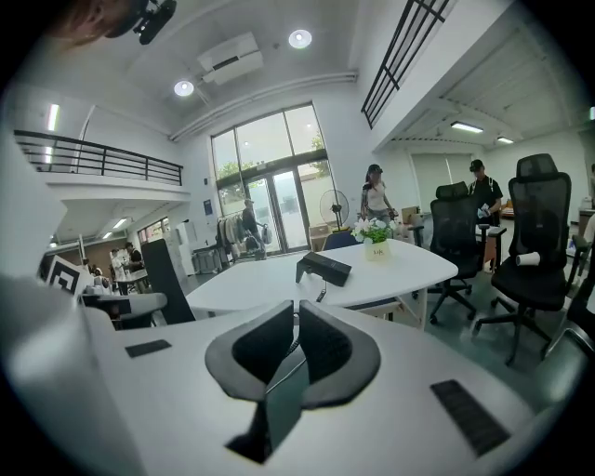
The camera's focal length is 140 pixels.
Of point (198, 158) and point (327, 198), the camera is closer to point (327, 198).
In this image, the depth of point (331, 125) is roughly 326 cm.
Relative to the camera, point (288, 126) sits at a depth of 361 cm.
